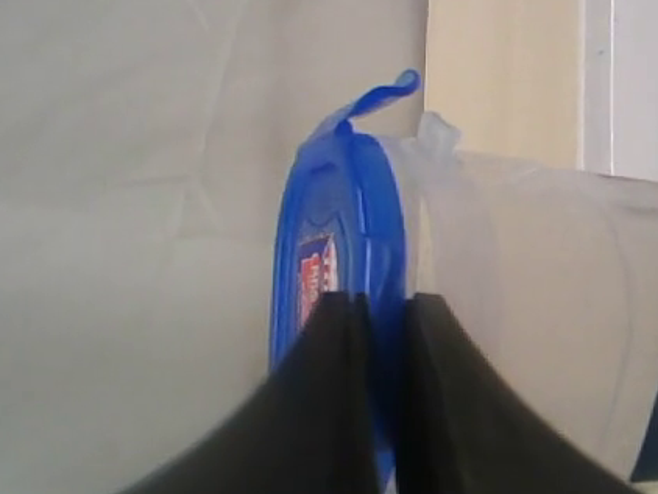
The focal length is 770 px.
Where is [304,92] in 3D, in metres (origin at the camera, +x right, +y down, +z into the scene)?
(-0.019, -0.119, 0.589)

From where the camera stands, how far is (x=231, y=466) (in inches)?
2.79

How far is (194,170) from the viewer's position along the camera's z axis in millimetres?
568

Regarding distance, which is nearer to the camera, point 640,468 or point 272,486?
point 272,486

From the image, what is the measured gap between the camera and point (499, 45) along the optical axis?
0.475 m

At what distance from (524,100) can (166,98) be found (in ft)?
0.874

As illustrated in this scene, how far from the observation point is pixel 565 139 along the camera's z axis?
39.5 centimetres

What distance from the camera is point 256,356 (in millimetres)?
572

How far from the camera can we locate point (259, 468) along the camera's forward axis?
7.1cm

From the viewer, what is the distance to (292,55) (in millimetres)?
588

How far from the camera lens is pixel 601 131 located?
35.7 cm

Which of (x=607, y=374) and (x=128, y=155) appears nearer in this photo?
(x=607, y=374)

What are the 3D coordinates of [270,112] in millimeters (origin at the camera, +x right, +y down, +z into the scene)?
(-45, -102, 582)

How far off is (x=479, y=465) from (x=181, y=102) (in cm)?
52.5

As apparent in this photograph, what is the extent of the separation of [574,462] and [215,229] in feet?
1.669

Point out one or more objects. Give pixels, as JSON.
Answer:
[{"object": "clear container", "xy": [583, 312]}]

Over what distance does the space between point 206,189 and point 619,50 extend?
0.321 metres

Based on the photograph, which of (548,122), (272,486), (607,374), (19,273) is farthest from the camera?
(19,273)
